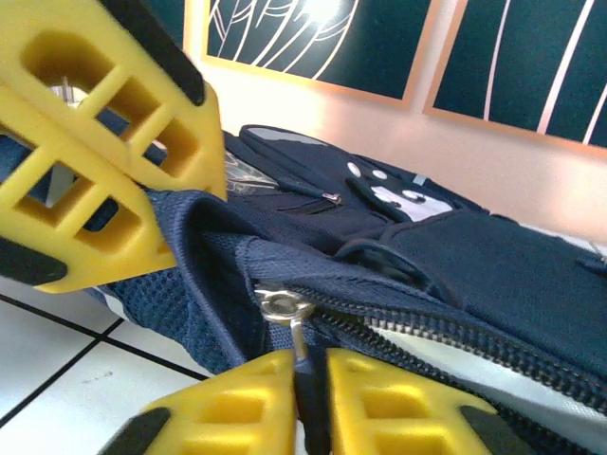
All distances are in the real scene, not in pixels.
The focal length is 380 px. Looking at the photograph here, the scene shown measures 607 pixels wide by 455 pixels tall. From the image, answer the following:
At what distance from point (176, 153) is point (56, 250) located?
0.101ft

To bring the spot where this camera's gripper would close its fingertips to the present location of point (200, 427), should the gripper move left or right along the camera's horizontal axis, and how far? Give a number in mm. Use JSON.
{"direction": "left", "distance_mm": 18}

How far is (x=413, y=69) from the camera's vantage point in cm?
50.5

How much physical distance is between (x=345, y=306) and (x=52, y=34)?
0.068 metres

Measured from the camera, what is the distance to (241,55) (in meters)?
0.560

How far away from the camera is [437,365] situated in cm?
7.5

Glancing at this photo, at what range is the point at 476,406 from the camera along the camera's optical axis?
0.063 m

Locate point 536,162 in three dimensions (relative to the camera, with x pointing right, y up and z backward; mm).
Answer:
(316, 93, -504)

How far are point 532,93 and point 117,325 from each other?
533 mm

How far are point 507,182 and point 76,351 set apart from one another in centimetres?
53.7

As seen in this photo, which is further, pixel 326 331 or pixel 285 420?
pixel 326 331

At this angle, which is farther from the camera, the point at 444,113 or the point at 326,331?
the point at 444,113

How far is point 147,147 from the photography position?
0.071m

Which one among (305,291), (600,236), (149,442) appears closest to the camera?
(149,442)

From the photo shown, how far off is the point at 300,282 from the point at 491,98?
519 mm

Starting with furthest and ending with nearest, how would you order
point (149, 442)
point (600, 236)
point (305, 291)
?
point (600, 236), point (305, 291), point (149, 442)

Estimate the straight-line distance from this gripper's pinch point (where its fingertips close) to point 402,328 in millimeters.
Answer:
30

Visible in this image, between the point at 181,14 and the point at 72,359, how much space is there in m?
0.547

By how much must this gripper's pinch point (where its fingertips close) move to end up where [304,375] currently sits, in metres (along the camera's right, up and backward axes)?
(-0.002, 0.005, 0.016)

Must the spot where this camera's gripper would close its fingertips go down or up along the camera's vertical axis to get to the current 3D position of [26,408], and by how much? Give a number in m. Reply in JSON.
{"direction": "down", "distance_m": 0.044}

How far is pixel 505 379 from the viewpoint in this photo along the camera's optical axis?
0.225 ft

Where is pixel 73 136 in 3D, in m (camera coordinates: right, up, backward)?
(-0.038, 0.015, -0.061)

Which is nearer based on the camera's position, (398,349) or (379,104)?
(398,349)

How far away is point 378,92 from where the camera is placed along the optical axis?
52.7cm

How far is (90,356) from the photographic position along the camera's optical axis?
0.194m

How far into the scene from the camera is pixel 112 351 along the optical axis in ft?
0.654

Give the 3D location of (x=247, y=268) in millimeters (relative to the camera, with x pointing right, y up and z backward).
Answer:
(-12, -8, -81)
